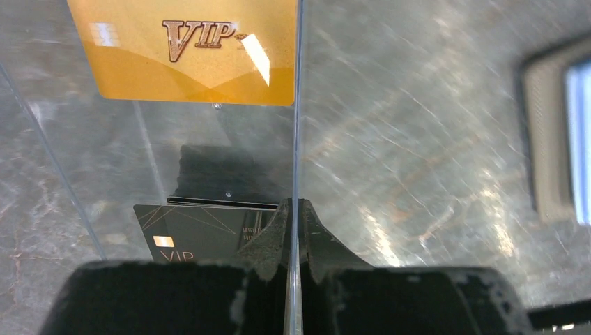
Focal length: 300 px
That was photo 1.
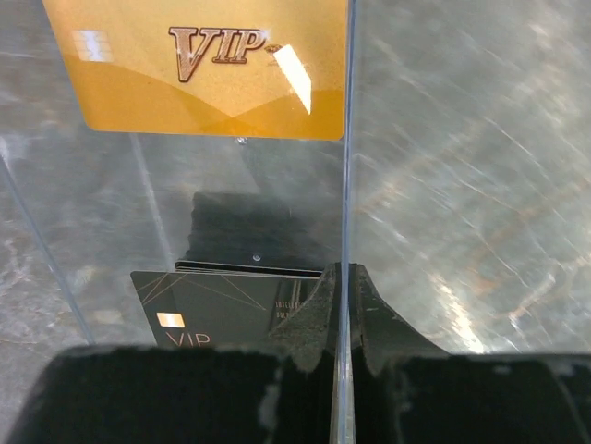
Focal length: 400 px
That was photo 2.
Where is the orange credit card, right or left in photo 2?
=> left
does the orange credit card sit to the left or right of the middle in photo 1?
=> left
